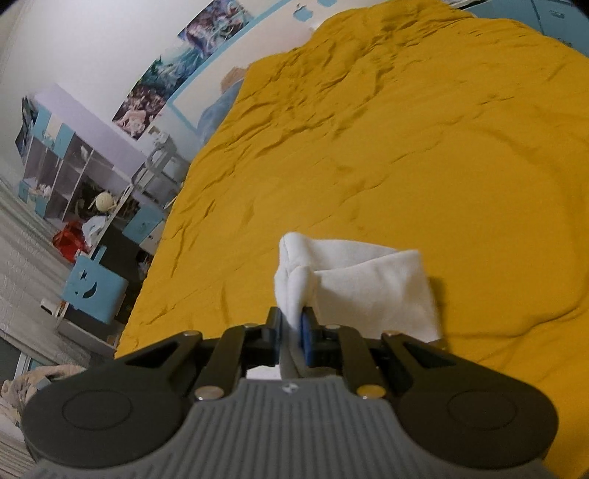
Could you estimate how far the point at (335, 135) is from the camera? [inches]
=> The camera is 24.7 inches from the point at (335, 135).
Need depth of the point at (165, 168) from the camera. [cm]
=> The point at (165, 168) sits about 170.0 centimetres away.
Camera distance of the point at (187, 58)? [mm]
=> I'd estimate 1371 millimetres.
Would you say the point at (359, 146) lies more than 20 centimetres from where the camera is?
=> Yes
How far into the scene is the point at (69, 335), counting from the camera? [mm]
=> It's about 1701 millimetres away.
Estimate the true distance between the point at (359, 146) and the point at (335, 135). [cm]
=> Around 12.3 centimetres.
